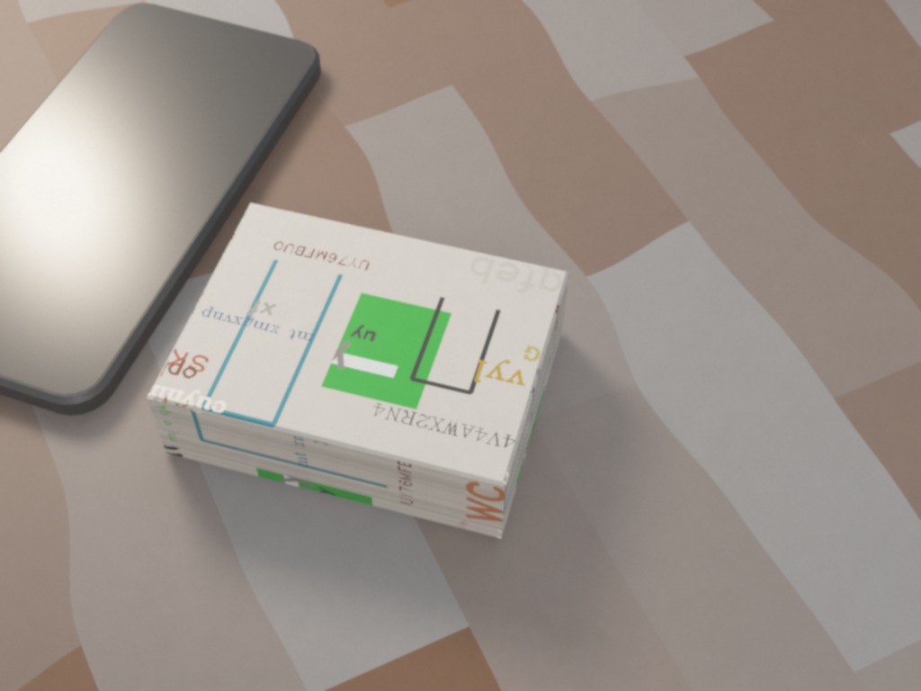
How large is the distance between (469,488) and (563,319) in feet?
0.22

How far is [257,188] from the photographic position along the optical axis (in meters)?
0.36

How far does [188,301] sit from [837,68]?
0.22 metres

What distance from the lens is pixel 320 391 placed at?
0.29 metres

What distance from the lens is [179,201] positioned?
34.7cm

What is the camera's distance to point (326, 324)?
0.30m

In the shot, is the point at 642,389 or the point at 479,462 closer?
the point at 479,462

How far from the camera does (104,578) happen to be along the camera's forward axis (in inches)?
11.23

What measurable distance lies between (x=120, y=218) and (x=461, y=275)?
0.345 feet

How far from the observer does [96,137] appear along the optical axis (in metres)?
0.36

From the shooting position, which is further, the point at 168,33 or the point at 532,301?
the point at 168,33

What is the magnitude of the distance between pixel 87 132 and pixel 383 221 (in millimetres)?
95

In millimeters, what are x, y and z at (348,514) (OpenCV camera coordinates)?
(-28, 41, 296)

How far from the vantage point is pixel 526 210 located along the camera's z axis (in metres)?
0.36

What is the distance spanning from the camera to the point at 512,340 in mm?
296

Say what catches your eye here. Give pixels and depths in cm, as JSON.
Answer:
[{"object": "phone", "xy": [130, 191], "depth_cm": 35.0}]

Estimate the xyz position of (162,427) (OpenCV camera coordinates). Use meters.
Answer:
(-0.073, 0.020, 0.295)

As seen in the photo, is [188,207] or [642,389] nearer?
[642,389]
